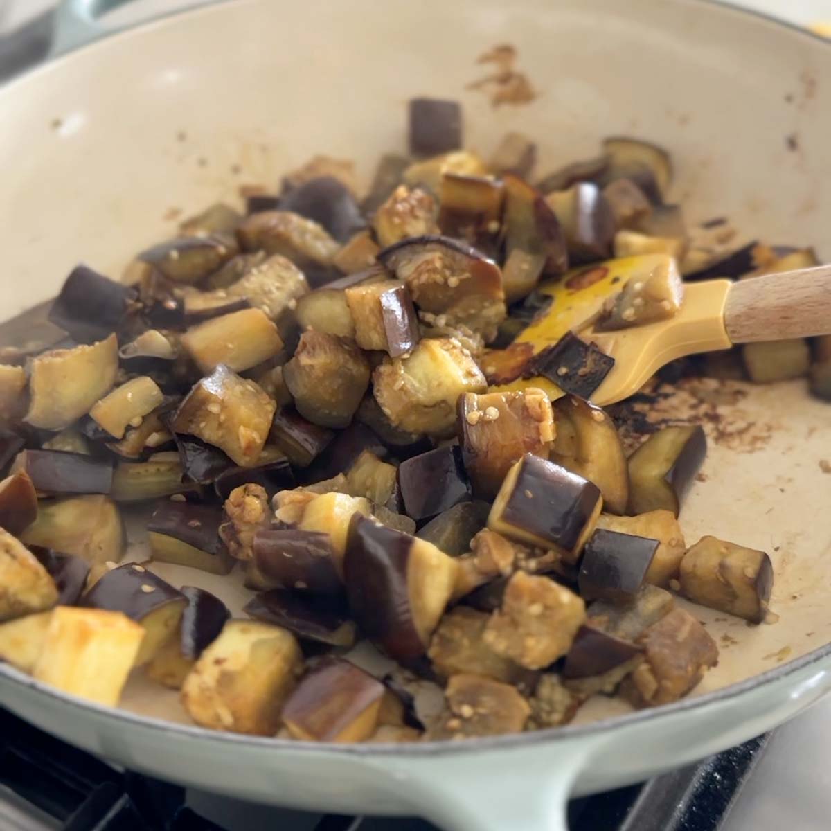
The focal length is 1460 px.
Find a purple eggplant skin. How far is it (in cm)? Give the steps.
Position in the image: (303, 615)
Edges: (249, 600), (354, 632)
Apparent size = √((354 - 249)² + (632 - 600)²) = 110 px
Actual size ≈ 2.8 cm
Distance from the camera = focal length × actual size / apparent size = 1460 × 2.8 / 110 = 37.2 cm
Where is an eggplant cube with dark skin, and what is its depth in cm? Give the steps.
Position in the image: (395, 586)
Edges: (364, 516), (422, 653)
Apparent size = √((422 - 364)² + (653 - 516)²) = 149 px
Actual size ≈ 3.7 cm
Distance from the camera = focal length × actual size / apparent size = 1460 × 3.7 / 149 = 36.3 cm
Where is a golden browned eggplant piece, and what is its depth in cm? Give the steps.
Position in the image: (502, 433)
Edges: (468, 474), (541, 390)
Apparent size = √((541 - 468)² + (474 - 390)²) = 111 px
Actual size ≈ 3.1 cm
Distance from the camera = focal length × actual size / apparent size = 1460 × 3.1 / 111 = 40.8 cm
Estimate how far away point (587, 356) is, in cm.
43.3
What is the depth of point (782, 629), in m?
0.391
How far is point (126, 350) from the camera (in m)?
0.439
